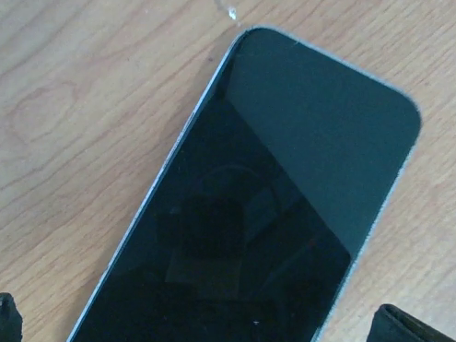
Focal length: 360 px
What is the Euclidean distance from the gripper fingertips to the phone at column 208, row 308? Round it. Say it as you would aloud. three centimetres
